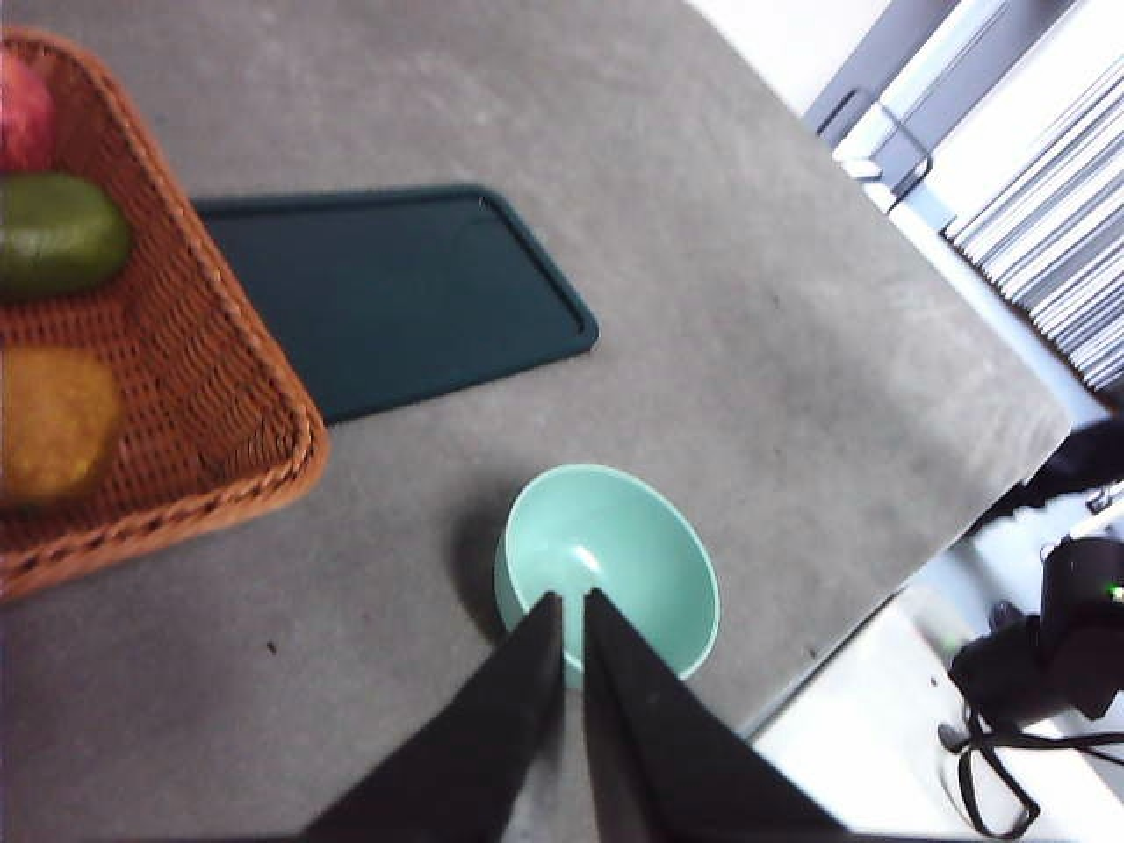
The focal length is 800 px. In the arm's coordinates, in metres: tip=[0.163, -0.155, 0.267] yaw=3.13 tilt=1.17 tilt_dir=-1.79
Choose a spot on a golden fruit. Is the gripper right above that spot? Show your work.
Golden fruit: pixel (51, 422)
Spot straight below the gripper: below the picture
Offset right in the picture ≈ -0.133 m
Offset up in the picture ≈ 0.144 m
Picture right, in the arm's axes = (cos(yaw), sin(yaw)) = (cos(3.13), sin(3.13)) = (-1.000, 0.012)
Picture up, in the arm's axes = (-sin(yaw), cos(yaw)) = (-0.012, -1.000)
Move = offset right × picture right + offset up × picture up = -0.133 × (-1.000, 0.012) + 0.144 × (-0.012, -1.000) = (0.131, -0.146) m
New position = tip + move = (0.163, -0.155) + (0.131, -0.146) = (0.294, -0.301) m
Distance to move = √(0.131² + (-0.146)²) = 0.196 m
Lined up (within 0.02 m)? 0.196 ≥ 0.02, so no
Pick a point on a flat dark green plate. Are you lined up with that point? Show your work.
Flat dark green plate: pixel (396, 290)
Spot straight below the gripper: below the picture
Offset right in the picture ≈ -0.019 m
Offset up in the picture ≈ 0.345 m
Picture right, in the arm's axes = (cos(yaw), sin(yaw)) = (cos(3.13), sin(3.13)) = (-1.000, 0.012)
Picture up, in the arm's axes = (-sin(yaw), cos(yaw)) = (-0.012, -1.000)
Move = offset right × picture right + offset up × picture up = -0.019 × (-1.000, 0.012) + 0.345 × (-0.012, -1.000) = (0.015, -0.345) m
New position = tip + move = (0.163, -0.155) + (0.015, -0.345) = (0.178, -0.500) m
Distance to move = √(0.015² + (-0.345)²) = 0.345 m
Lined up (within 0.02 m)? 0.345 ≥ 0.02, so no
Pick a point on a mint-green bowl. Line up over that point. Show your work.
Mint-green bowl: pixel (615, 543)
Spot straight below the gripper: below the picture
Offset right in the picture ≈ 0.131 m
Offset up in the picture ≈ 0.196 m
Picture right, in the arm's axes = (cos(yaw), sin(yaw)) = (cos(3.13), sin(3.13)) = (-1.000, 0.012)
Picture up, in the arm's axes = (-sin(yaw), cos(yaw)) = (-0.012, -1.000)
Move = offset right × picture right + offset up × picture up = 0.131 × (-1.000, 0.012) + 0.196 × (-0.012, -1.000) = (-0.133, -0.194) m
New position = tip + move = (0.163, -0.155) + (-0.133, -0.194) = (0.030, -0.349) m
Distance to move = √((-0.133)² + (-0.194)²) = 0.235 m
Lined up to begin with (within 0.02 m)? 0.235 ≥ 0.02, so no
